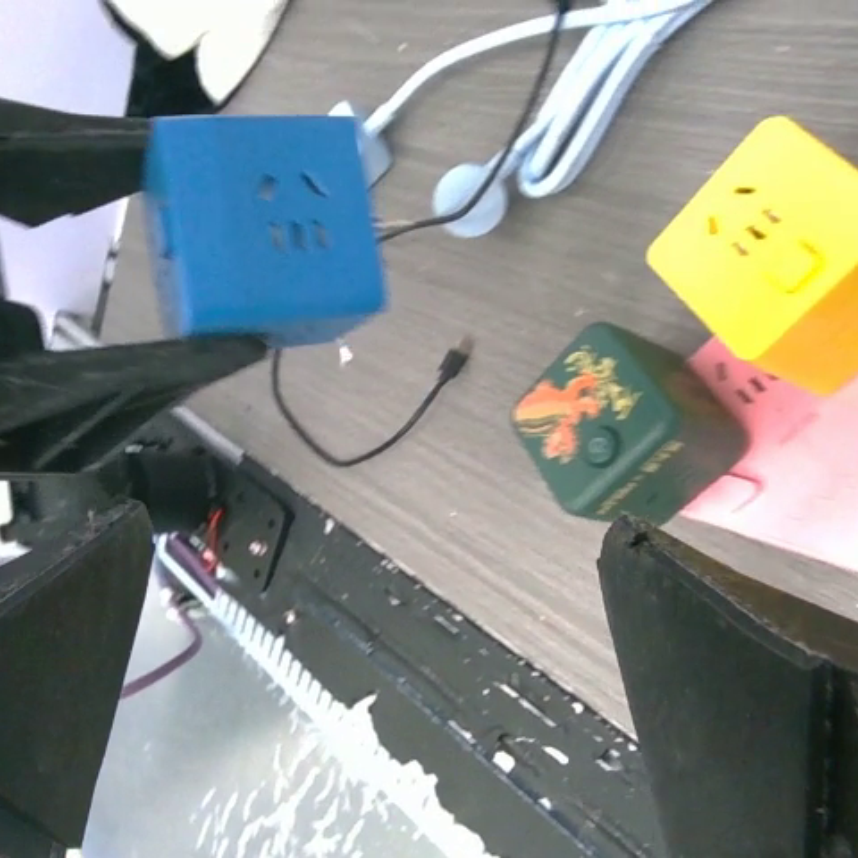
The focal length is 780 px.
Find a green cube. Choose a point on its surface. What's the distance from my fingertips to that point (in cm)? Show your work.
Where the fingertips would meet: at (371, 532), depth ≈ 14.9 cm
Green cube: at (631, 437), depth ≈ 26.4 cm
Ahead = object depth − fingertip depth = 26.4 − 14.9 = 11.5 cm
Right of the fingertips ≈ 8.6 cm
Down from the fingertips ≈ -1.9 cm
Total distance = √(ahead² + right² + down²) = √(11.5² + 8.6² + (-1.9)²) = 14.5 cm
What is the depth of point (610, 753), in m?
0.37
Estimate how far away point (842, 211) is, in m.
0.22
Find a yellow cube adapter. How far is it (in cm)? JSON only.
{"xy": [799, 258], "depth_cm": 22.6}
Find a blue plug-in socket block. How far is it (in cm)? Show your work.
Pixel: (256, 197)
Edge pixels: (149, 231), (374, 231)
Size in pixels = 374 − 149 = 225 px
Physical size ≈ 6.3 cm
Distance = focal length × physical size / size in pixels = 780 × 6.3 / 225 = 21.8 cm
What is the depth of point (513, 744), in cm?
40.6
